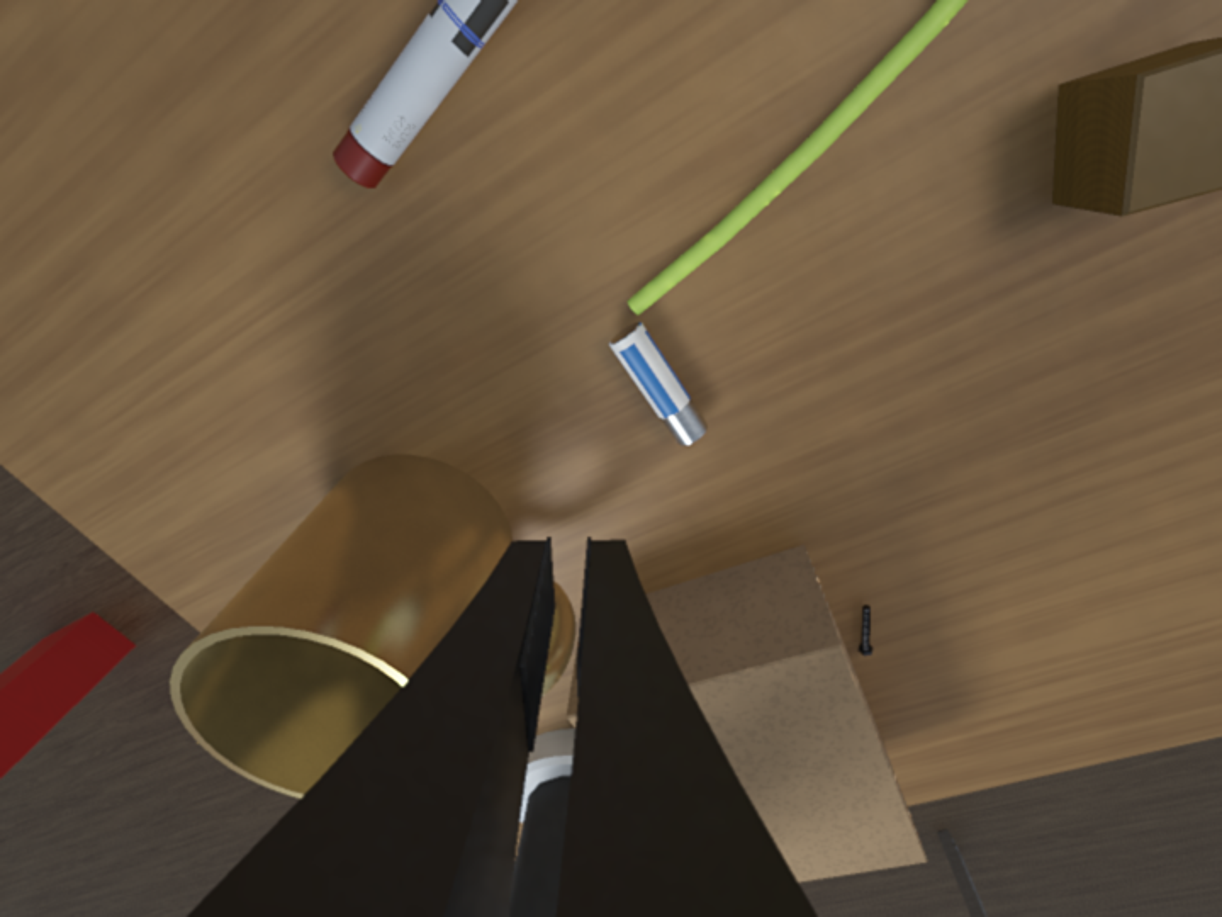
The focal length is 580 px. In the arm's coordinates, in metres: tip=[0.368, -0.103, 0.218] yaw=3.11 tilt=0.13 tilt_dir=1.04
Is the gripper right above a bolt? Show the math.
Bolt: pixel (866, 632)
Spot straight below the gripper: (610, 366)
Gap right in the picture ~ 0.123 m
Gap up in the picture ~ -0.134 m
Picture right, in the arm's axes = (cos(yaw), sin(yaw)) = (cos(3.11), sin(3.11)) = (-1.000, 0.032)
Picture up, in the arm's axes = (-sin(yaw), cos(yaw)) = (-0.032, -1.000)
Move = gap right * picture right + gap up * picture up = 0.123 * (-1.000, 0.032) + (-0.134) * (-0.032, -1.000) = (-0.119, 0.138) m
Target = tip + move = (0.368, -0.103) + (-0.119, 0.138) = (0.249, 0.035) m
Distance to move = sqrt((-0.119)**2 + 0.138**2) = 0.182 m
Lined up (within 0.02 m)? 0.182 >= 0.02, so no
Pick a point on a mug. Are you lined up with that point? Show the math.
Mug: pixel (350, 596)
Spot straight below the gripper: (610, 366)
Gap right in the picture ~ -0.077 m
Gap up in the picture ~ -0.044 m
Picture right, in the arm's axes = (cos(yaw), sin(yaw)) = (cos(3.11), sin(3.11)) = (-1.000, 0.032)
Picture up, in the arm's axes = (-sin(yaw), cos(yaw)) = (-0.032, -1.000)
Move = gap right * picture right + gap up * picture up = -0.077 * (-1.000, 0.032) + (-0.044) * (-0.032, -1.000) = (0.078, 0.042) m
Target = tip + move = (0.368, -0.103) + (0.078, 0.042) = (0.446, -0.061) m
Distance to move = sqrt(0.078**2 + 0.042**2) = 0.089 m
Lined up (within 0.02 m)? 0.089 >= 0.02, so no
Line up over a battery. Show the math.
Battery: pixel (659, 384)
Spot straight below the gripper: (610, 366)
Gap right in the picture ~ 0.019 m
Gap up in the picture ~ -0.001 m
Picture right, in the arm's axes = (cos(yaw), sin(yaw)) = (cos(3.11), sin(3.11)) = (-1.000, 0.032)
Picture up, in the arm's axes = (-sin(yaw), cos(yaw)) = (-0.032, -1.000)
Move = gap right * picture right + gap up * picture up = 0.019 * (-1.000, 0.032) + (-0.001) * (-0.032, -1.000) = (-0.019, 0.002) m
Target = tip + move = (0.368, -0.103) + (-0.019, 0.002) = (0.349, -0.101) m
Distance to move = sqrt((-0.019)**2 + 0.002**2) = 0.019 m
Lined up already (within 0.02 m)? 0.019 < 0.02, so yes
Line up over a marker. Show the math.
Marker: pixel (416, 85)
Spot straight below the gripper: (610, 366)
Gap right in the picture ~ -0.055 m
Gap up in the picture ~ 0.094 m
Picture right, in the arm's axes = (cos(yaw), sin(yaw)) = (cos(3.11), sin(3.11)) = (-1.000, 0.032)
Picture up, in the arm's axes = (-sin(yaw), cos(yaw)) = (-0.032, -1.000)
Move = gap right * picture right + gap up * picture up = -0.055 * (-1.000, 0.032) + 0.094 * (-0.032, -1.000) = (0.052, -0.096) m
Target = tip + move = (0.368, -0.103) + (0.052, -0.096) = (0.420, -0.199) m
Distance to move = sqrt(0.052**2 + (-0.096)**2) = 0.109 m
Lined up already (within 0.02 m)? 0.109 >= 0.02, so no
